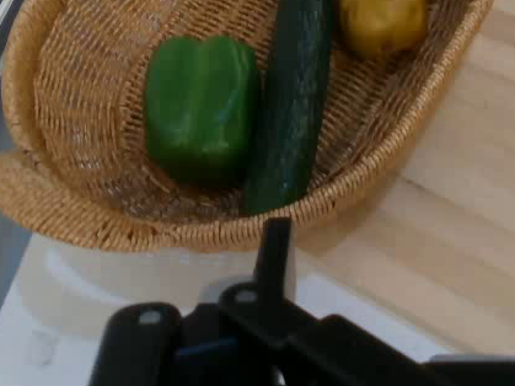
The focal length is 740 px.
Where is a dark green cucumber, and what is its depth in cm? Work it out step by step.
Location: (299, 59)
Edges: (278, 12), (335, 21)
Size in pixels = √((335 − 278)² + (21 − 12)²) = 58 px
True size ≈ 3.6 cm
Distance from the camera = focal length × true size / size in pixels = 740 × 3.6 / 58 = 45.9 cm
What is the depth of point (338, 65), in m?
0.497
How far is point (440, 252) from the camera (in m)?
0.429
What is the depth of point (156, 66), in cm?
44.2
